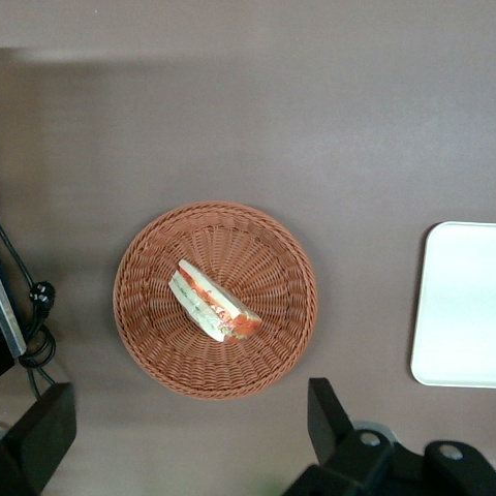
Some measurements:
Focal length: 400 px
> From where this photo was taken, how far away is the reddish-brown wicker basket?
About 60.2 centimetres
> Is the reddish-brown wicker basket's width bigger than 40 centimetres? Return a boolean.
False
